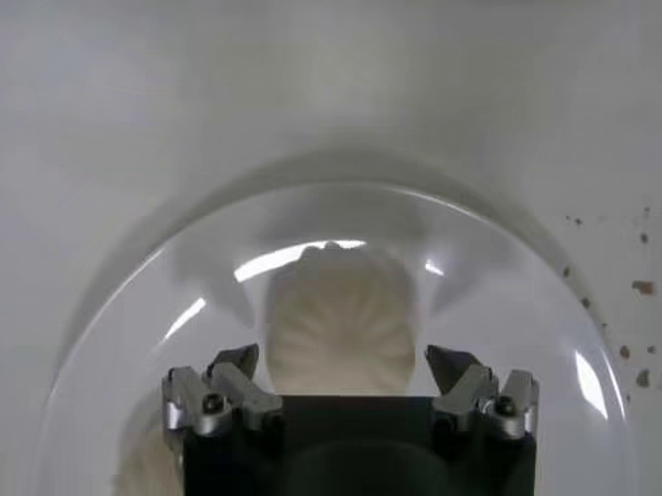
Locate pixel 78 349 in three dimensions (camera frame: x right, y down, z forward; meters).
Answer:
(-0.127, 0.051, 0.219)

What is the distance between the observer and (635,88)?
27.1 centimetres

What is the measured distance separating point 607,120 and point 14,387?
377mm

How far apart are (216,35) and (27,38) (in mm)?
103

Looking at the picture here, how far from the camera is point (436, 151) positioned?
0.853ft

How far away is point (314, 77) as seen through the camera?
0.254 metres

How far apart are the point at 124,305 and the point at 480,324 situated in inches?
7.63

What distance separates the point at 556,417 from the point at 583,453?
0.083 ft

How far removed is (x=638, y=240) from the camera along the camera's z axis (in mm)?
272

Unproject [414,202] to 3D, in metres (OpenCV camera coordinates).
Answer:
(0.044, -0.024, 0.236)

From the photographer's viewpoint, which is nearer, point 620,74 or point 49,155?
point 49,155

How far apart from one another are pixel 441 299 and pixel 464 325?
21mm

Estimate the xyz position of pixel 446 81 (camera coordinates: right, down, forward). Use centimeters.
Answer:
(6.8, -9.8, 26.0)

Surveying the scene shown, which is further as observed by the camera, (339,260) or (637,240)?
(637,240)

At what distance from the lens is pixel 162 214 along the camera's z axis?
246 millimetres

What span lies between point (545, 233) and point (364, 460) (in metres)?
0.194

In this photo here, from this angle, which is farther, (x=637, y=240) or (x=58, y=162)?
(x=637, y=240)

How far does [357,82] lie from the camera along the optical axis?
0.839 ft

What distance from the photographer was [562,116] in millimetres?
267

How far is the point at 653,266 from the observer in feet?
0.896

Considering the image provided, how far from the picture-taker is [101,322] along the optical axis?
8.68 inches
